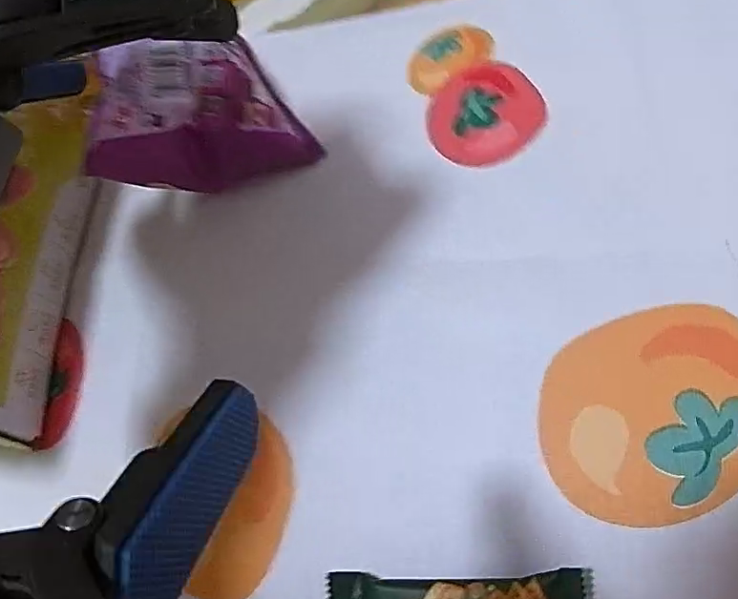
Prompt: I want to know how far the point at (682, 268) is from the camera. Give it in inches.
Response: 8.3

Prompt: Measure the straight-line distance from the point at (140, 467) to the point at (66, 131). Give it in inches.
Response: 12.7

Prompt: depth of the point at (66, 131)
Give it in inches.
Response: 13.3

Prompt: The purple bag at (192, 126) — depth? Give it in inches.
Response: 10.7

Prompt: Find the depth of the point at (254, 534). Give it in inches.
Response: 9.8

